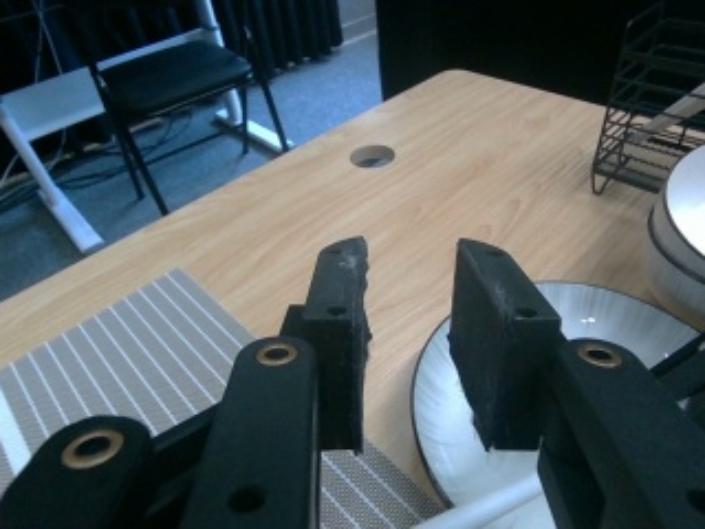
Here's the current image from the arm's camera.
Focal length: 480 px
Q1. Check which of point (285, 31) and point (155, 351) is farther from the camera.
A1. Of point (285, 31) and point (155, 351), the one with the larger depth is point (285, 31).

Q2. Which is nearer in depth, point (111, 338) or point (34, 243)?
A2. Between point (34, 243) and point (111, 338), the nearer to the camera turns out to be point (111, 338).

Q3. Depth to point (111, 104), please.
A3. The camera depth at point (111, 104) is 1.23m.

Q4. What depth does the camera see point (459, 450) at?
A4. The camera sees point (459, 450) at a depth of 0.25m.

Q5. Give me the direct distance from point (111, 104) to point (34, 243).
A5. As the crow flies, point (111, 104) to point (34, 243) is 0.63m.

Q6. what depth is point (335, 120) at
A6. Measured from the camera, point (335, 120) is 1.94m away.

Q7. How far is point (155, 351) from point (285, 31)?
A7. Point (155, 351) and point (285, 31) are 2.23m apart.

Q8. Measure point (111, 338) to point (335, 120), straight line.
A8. The direct distance between point (111, 338) and point (335, 120) works out to 1.71m.

